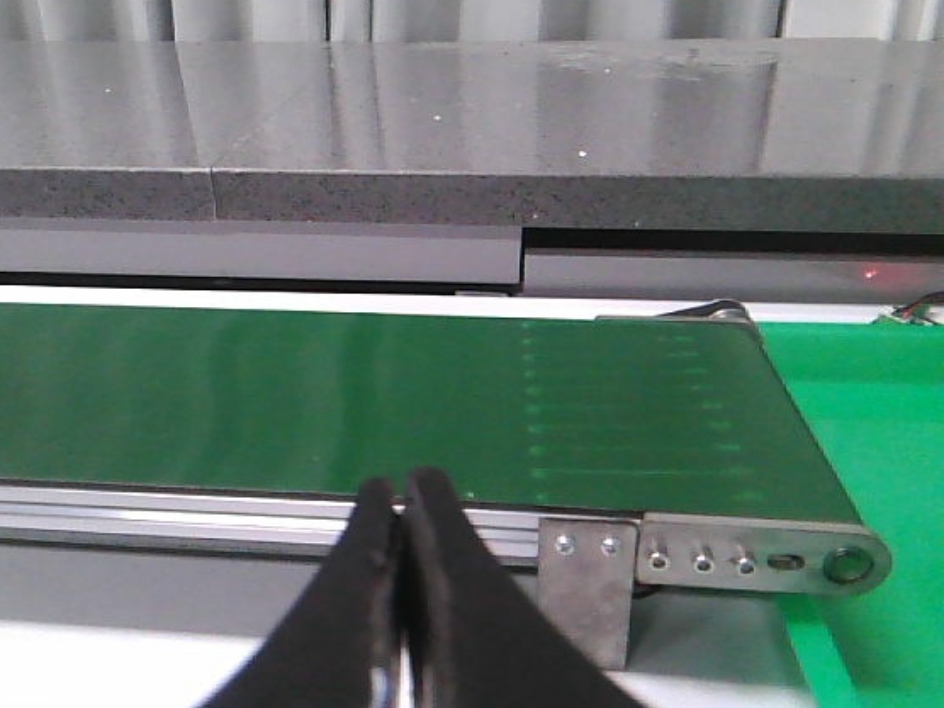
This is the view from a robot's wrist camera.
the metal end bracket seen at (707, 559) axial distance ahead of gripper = 13.8 centimeters
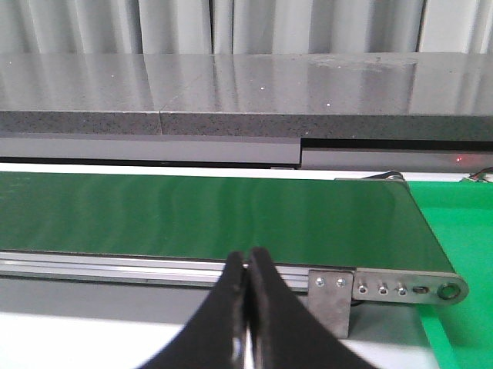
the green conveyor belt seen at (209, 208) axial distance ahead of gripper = 23.9 centimeters
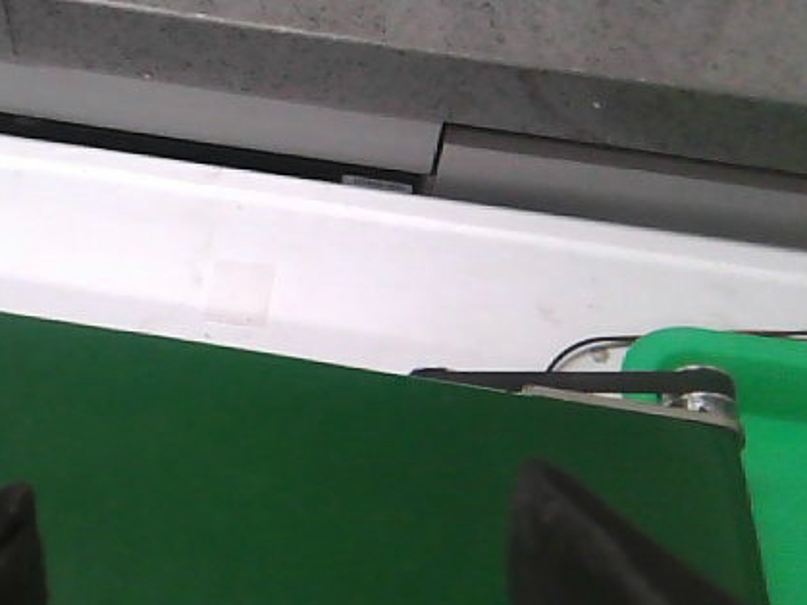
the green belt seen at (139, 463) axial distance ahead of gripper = 17.7 centimeters
